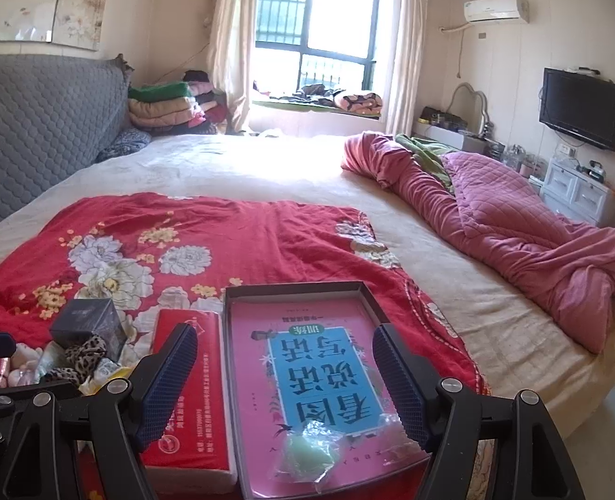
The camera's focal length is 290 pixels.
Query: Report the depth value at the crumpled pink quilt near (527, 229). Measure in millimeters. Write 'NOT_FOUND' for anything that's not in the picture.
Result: about 633mm
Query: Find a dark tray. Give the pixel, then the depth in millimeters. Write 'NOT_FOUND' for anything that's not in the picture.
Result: (293, 286), 440mm
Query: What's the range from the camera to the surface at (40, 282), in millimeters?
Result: about 359mm
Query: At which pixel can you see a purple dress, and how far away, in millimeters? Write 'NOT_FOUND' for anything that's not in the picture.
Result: NOT_FOUND
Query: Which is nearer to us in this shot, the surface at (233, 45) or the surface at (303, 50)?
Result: the surface at (233, 45)
